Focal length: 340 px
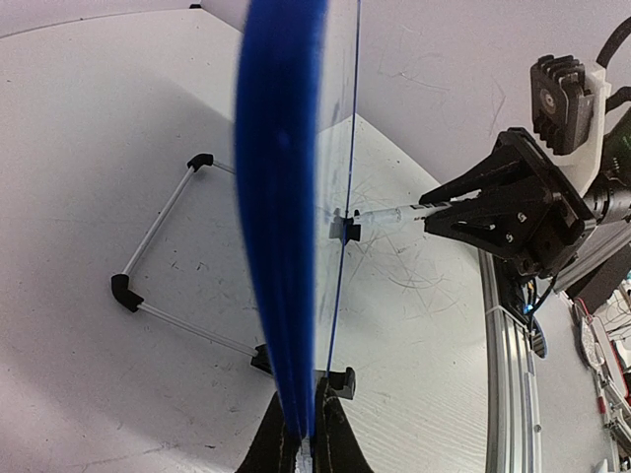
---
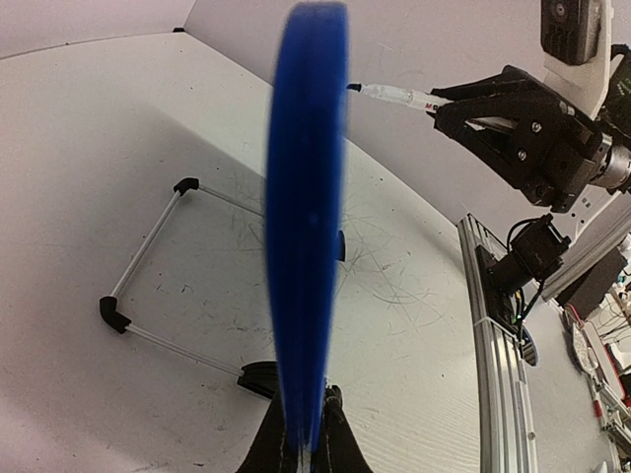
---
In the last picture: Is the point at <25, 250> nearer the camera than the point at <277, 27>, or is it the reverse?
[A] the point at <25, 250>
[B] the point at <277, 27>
A
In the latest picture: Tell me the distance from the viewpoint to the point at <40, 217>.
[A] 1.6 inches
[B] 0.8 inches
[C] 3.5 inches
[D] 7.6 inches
D
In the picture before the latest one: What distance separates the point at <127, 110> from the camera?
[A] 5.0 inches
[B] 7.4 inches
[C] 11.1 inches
C
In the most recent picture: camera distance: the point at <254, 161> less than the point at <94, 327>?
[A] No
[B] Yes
A
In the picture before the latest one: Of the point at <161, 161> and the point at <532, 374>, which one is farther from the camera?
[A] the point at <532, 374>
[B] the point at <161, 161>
A
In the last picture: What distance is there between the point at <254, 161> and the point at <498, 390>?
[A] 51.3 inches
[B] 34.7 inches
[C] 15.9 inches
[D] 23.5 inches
C
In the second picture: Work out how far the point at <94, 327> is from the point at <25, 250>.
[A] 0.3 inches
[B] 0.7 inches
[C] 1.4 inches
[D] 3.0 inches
D
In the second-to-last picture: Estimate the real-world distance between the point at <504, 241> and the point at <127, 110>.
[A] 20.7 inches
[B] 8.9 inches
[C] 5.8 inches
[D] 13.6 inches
D
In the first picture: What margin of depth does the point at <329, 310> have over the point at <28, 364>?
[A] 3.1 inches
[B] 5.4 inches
B
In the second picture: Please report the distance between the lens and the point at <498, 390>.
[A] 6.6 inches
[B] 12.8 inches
B
